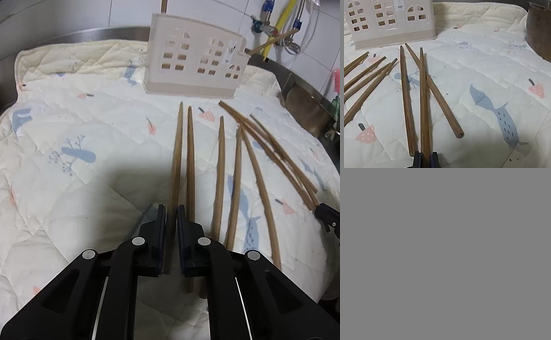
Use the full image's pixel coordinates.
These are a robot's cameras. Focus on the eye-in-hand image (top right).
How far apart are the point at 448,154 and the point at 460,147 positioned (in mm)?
13

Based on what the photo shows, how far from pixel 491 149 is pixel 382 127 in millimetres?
109

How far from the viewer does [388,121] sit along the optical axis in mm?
156

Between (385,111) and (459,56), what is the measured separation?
0.155m

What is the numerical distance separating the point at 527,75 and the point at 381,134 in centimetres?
21.3

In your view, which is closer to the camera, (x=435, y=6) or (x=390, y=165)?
(x=390, y=165)

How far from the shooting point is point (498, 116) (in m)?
0.160

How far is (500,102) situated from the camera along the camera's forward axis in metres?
0.176

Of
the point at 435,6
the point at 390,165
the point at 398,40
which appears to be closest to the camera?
the point at 390,165

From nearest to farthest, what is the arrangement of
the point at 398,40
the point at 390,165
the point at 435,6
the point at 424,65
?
the point at 390,165, the point at 424,65, the point at 398,40, the point at 435,6

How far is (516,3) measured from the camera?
0.409 metres

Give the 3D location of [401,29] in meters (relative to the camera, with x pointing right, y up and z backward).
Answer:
(-0.092, 0.116, -0.314)

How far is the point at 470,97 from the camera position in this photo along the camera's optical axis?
0.605 ft

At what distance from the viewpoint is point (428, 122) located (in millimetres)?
153

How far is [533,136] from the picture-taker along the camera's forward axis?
138mm

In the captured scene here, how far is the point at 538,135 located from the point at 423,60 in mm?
189

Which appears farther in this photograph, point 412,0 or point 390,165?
point 412,0

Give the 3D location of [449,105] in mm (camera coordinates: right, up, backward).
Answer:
(2, -23, -173)

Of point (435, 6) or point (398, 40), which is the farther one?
point (435, 6)

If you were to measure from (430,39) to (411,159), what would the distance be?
266 mm

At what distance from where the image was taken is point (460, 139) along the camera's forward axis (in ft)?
0.453

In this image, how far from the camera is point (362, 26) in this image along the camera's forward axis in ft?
0.983

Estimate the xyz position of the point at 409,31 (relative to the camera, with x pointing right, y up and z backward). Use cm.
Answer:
(-7.4, 11.3, -32.0)
